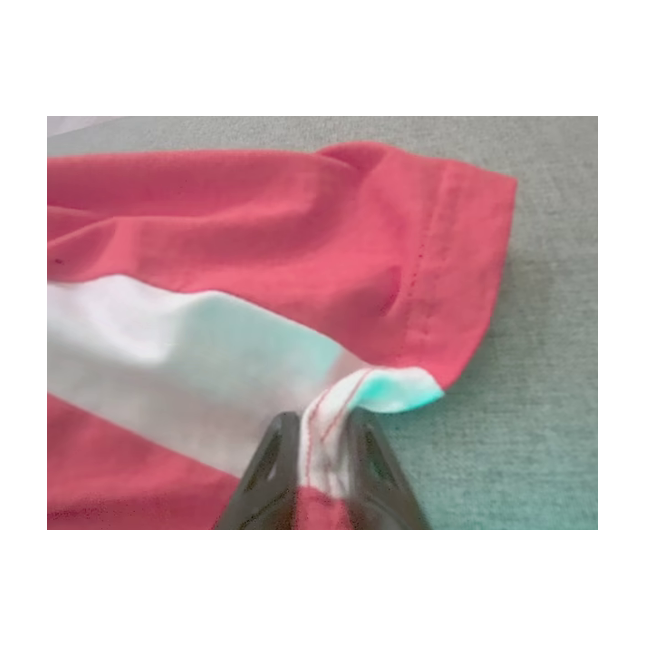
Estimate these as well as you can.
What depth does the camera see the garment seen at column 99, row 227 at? 4.8 inches.
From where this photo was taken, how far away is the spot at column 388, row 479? 3.1 inches.
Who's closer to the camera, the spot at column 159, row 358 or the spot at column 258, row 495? The spot at column 258, row 495.
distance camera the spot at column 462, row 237 4.4 inches.
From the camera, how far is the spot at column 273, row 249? 4.7 inches.
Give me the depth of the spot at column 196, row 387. 3.8 inches.
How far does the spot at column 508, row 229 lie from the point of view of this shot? 4.5 inches.
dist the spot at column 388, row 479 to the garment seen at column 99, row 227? 3.9 inches.
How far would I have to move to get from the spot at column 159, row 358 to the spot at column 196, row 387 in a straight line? 0.4 inches.
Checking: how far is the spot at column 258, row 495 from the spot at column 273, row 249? 2.6 inches.
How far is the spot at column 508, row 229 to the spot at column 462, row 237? 0.5 inches.
